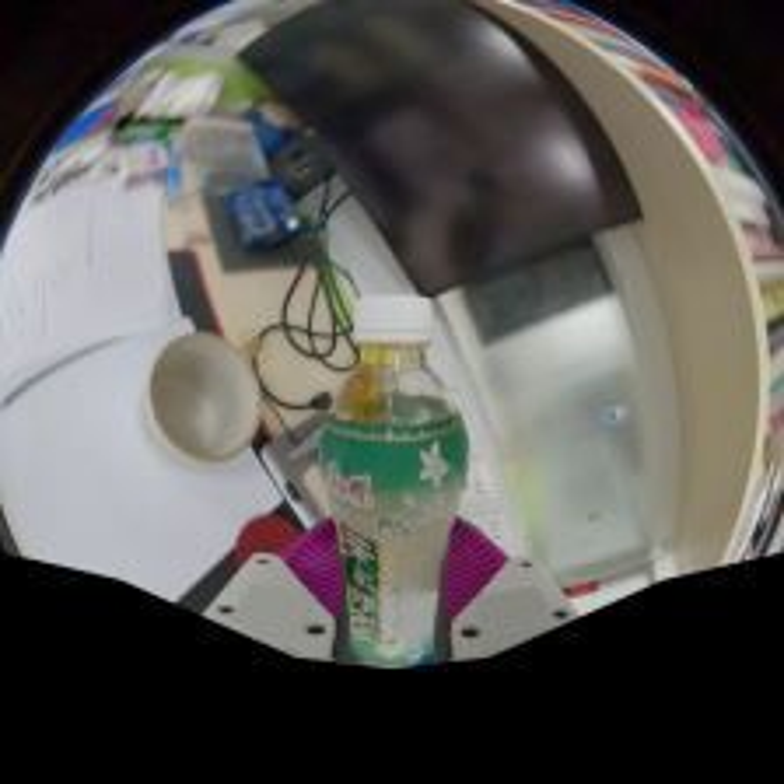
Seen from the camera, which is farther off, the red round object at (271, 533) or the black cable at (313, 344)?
black cable
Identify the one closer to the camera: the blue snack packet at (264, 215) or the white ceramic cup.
white ceramic cup
